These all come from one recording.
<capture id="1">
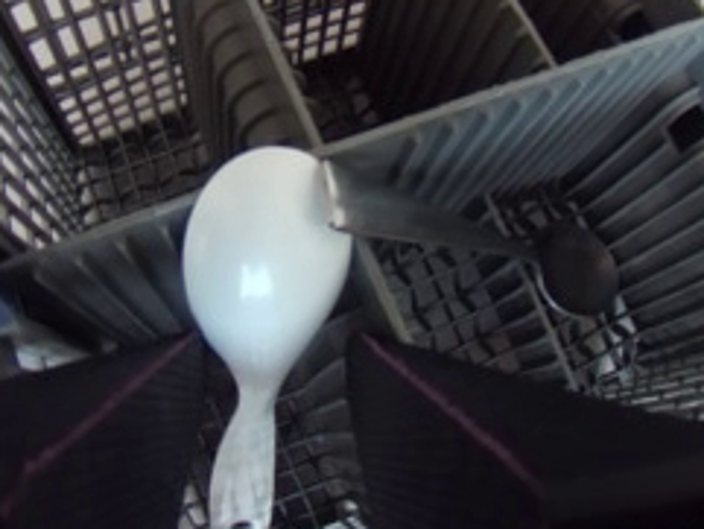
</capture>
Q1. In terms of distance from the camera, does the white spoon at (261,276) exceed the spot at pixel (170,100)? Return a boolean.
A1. false

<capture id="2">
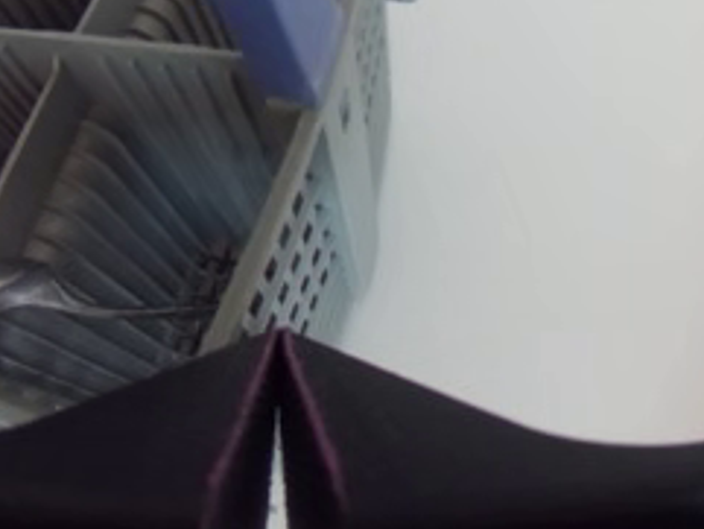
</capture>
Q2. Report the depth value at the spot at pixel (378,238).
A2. 22.1 cm

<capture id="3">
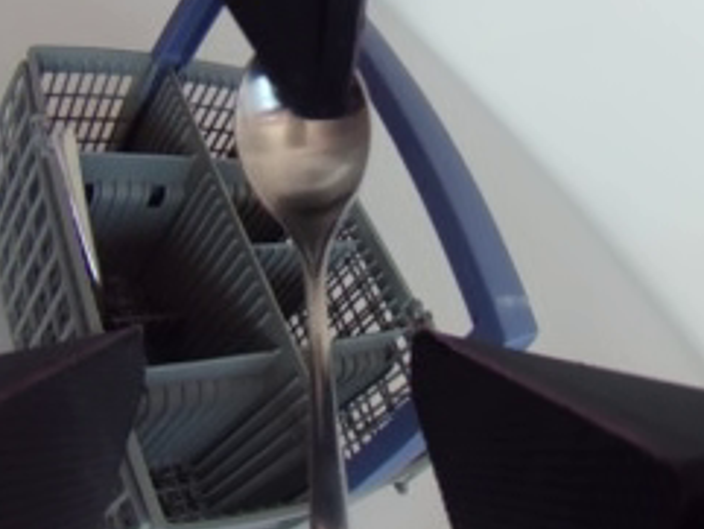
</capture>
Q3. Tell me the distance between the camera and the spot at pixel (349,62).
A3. 12.9 cm

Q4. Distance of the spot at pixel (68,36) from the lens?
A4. 46.4 cm

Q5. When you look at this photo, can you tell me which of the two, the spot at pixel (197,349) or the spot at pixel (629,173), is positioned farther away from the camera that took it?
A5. the spot at pixel (629,173)

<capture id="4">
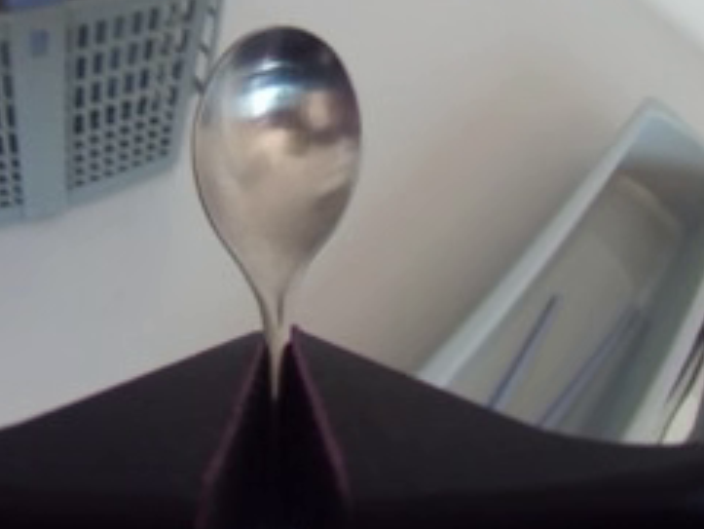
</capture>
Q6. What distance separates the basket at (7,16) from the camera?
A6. 17.6 cm

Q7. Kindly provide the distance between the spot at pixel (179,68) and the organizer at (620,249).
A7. 27.9 cm

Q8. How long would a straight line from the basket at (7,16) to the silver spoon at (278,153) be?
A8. 13.4 cm

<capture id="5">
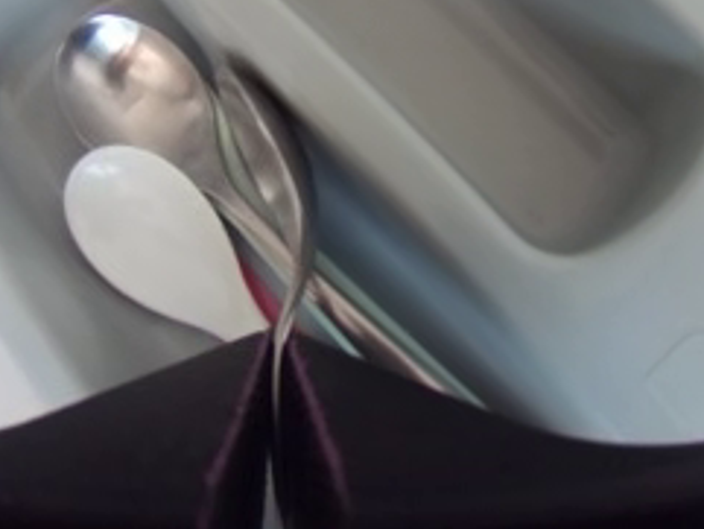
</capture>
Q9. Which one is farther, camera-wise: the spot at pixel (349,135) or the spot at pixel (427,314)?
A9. the spot at pixel (427,314)

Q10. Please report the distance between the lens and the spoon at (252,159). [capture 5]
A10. 11.4 cm

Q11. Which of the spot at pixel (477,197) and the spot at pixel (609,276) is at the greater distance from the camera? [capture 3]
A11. the spot at pixel (609,276)

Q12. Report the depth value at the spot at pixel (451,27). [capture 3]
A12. 82.2 cm

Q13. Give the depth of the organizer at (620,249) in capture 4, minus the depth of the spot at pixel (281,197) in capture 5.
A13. 27.1 cm

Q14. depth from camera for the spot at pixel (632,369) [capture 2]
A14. 20.4 cm

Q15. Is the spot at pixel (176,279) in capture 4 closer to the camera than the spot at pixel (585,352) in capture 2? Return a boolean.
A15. false

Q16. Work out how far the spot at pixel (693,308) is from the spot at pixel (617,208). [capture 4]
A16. 11.9 cm

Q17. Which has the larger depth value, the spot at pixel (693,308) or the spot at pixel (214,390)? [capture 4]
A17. the spot at pixel (693,308)

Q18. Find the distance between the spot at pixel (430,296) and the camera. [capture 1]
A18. 21.2 cm

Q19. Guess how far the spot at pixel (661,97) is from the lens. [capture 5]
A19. 9.9 cm

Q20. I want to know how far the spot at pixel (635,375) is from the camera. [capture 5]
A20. 8.7 cm

